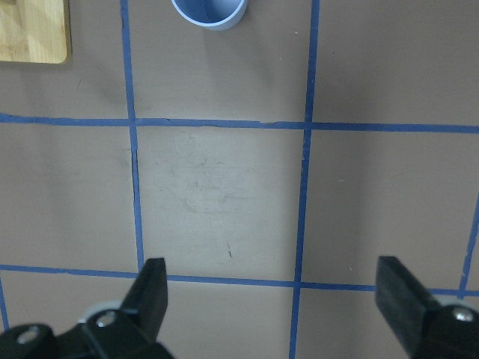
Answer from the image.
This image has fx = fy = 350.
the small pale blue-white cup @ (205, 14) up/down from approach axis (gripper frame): up 181 mm
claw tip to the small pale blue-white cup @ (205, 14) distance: 371 mm
